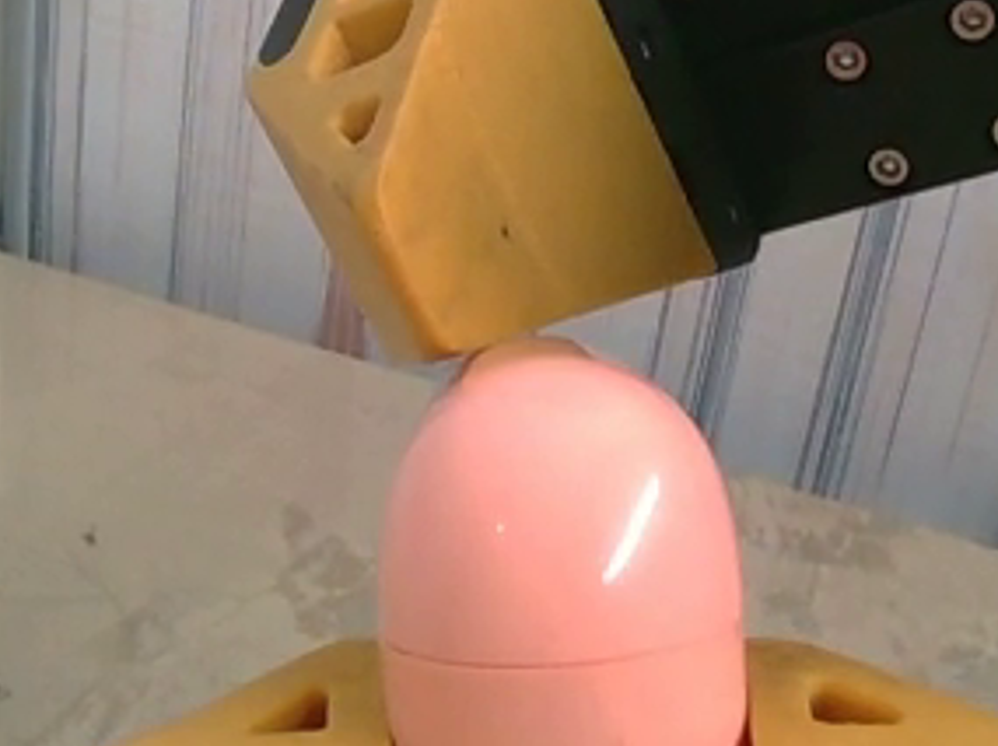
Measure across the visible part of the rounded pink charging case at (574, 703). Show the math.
Real span ~ 1.9 cm
Edge pixels: (388, 710), (745, 697)
Apparent span = sqrt((745 - 388)**2 + (710 - 697)**2) = 357 px
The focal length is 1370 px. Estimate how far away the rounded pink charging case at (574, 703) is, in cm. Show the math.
Depth = focal length * real span / apparent span = 1370 * 1.9 / 357 = 7.3 cm
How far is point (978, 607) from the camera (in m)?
0.625
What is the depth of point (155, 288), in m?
0.870
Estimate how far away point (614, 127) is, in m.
0.151
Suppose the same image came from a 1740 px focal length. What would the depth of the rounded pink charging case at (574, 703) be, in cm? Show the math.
Depth = focal length * real span / apparent span = 1740 * 1.9 / 357 = 9.3 cm
